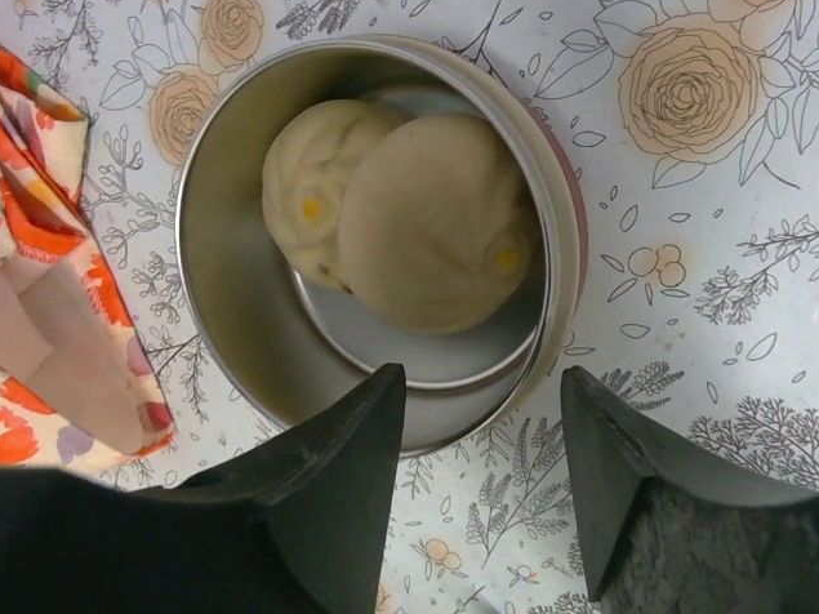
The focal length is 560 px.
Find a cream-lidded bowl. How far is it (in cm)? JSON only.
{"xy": [296, 339], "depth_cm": 19.1}
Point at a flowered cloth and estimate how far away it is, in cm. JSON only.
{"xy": [48, 397], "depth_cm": 21.2}
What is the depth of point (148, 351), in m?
0.248
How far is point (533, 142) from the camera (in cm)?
12.9
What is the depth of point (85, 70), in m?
0.223
